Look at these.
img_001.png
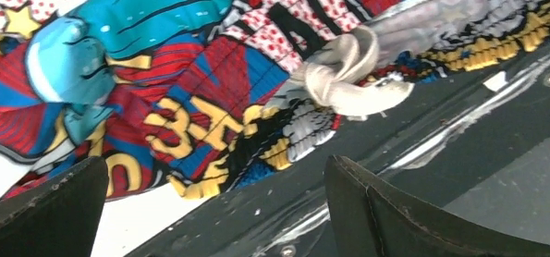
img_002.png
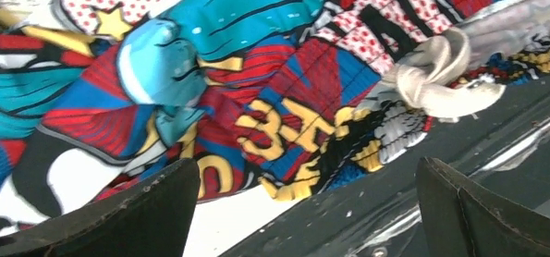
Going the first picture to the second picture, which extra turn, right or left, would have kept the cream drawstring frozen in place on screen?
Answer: right
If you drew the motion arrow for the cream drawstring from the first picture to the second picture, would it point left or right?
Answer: right
